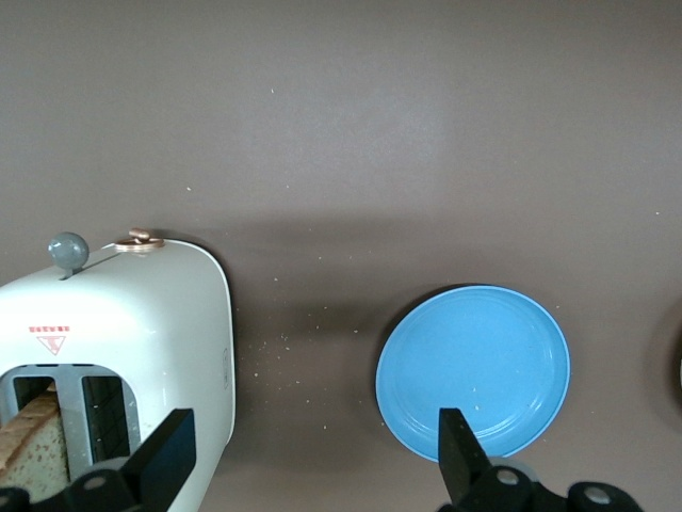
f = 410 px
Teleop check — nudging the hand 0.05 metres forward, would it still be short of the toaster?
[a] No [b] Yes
b
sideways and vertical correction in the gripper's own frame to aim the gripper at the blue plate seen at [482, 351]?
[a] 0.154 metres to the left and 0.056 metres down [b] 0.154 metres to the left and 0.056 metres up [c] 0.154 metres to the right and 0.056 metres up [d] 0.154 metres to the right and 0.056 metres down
d
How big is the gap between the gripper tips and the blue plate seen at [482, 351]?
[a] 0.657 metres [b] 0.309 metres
b
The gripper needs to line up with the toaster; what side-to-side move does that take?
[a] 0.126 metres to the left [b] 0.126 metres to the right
a
